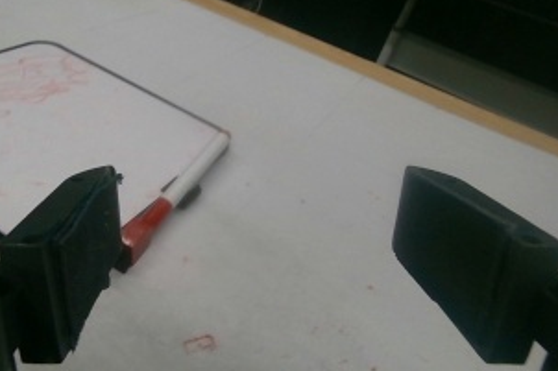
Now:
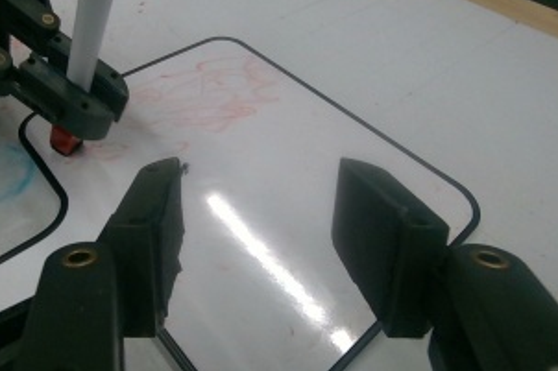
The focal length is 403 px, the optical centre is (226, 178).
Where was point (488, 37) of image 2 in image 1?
[249, 45]
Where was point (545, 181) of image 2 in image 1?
[276, 124]
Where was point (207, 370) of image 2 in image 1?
hidden
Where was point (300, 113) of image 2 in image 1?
[105, 90]
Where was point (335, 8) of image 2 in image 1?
[137, 24]
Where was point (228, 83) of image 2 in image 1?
[45, 72]
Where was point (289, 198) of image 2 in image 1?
[94, 140]
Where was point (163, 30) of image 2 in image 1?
out of view
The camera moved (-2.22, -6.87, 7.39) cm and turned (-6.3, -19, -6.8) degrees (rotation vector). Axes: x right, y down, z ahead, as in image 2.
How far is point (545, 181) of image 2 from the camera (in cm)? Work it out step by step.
Same point in image 1: (276, 124)
Lens distortion: small
Without the rotation = (276, 124) rotated by (6.3, 19, 6.8) degrees = (436, 85)
Shift in x = 436 - 545 = -109 px
Pixels from centre = 436 - 226 = 210 px
Depth = (focal length × move right - pixels from centre × move ahead) / shift = (403 × (-2.22) - 210 × 7.39) / (-109) = (-894.66 - 1551.9) / (-109) = -2446.56 / (-109) = 22.4 cm
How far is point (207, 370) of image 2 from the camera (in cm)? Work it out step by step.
Same point in image 1: hidden, so can't triangulate
Depth ≈ 14.5 cm
